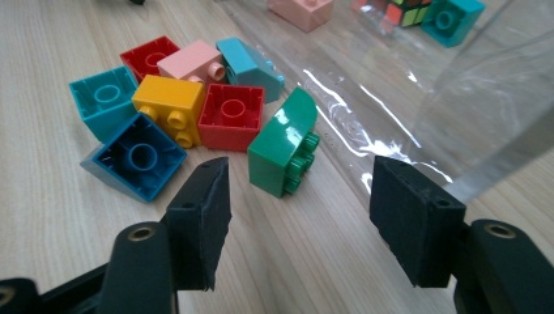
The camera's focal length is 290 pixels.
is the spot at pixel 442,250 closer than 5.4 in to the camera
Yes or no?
Yes
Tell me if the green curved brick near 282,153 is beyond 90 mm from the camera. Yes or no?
Yes
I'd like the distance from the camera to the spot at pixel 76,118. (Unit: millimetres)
I'd estimate 172 mm.
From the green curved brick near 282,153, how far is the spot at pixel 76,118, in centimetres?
They're about 13.5 cm apart.
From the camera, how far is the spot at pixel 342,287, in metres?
0.127 m from the camera.
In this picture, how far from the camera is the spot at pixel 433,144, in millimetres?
That's 173 mm.
